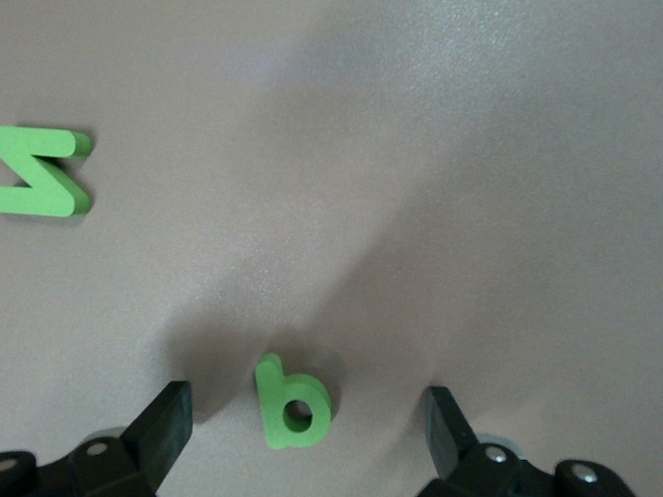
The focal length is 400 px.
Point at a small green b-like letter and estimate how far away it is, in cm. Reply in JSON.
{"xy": [280, 388], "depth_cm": 13.8}
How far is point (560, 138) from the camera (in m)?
0.135
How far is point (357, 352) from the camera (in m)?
0.144
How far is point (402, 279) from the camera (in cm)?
14.1
